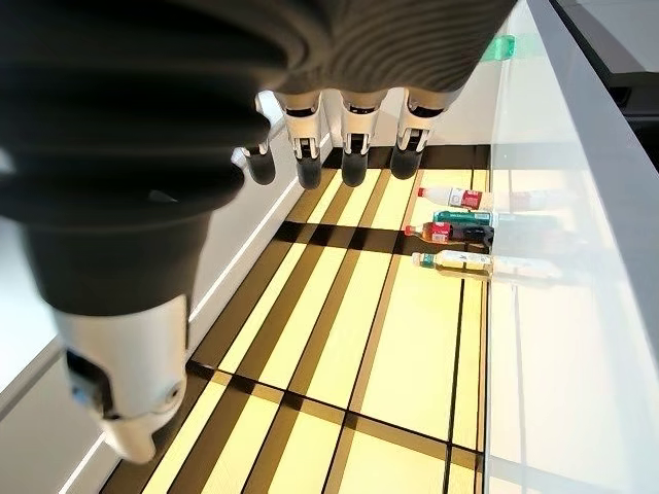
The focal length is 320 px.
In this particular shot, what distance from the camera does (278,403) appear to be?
2.690ft

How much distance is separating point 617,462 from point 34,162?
0.227m

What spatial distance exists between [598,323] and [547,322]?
11.3 centimetres

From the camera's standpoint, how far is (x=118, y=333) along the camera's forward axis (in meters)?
0.067

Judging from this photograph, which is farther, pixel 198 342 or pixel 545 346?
pixel 198 342

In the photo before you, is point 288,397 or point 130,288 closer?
point 130,288

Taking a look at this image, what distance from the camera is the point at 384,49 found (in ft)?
0.233

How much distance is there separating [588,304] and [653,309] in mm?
65

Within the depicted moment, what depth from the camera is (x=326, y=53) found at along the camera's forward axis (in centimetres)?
6.9

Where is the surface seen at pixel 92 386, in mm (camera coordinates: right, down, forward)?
(-48, 27, 71)

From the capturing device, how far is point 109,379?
0.071 metres

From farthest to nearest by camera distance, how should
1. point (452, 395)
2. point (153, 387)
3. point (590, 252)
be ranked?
1. point (452, 395)
2. point (590, 252)
3. point (153, 387)

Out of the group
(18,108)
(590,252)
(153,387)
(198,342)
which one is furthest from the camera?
(198,342)

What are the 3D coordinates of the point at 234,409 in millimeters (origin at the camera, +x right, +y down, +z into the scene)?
(-206, 380, 845)

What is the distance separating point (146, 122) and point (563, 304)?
28.5 centimetres

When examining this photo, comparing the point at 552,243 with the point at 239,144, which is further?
the point at 552,243

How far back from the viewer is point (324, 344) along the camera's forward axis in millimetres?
874

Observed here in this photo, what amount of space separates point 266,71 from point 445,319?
845mm

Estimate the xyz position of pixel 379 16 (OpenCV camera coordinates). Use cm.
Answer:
(1.3, -4.8, 6.3)

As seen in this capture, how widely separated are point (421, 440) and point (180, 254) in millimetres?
771

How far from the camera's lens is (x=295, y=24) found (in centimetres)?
6.0

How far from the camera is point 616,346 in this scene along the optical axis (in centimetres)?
15.3

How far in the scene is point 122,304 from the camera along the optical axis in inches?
2.60
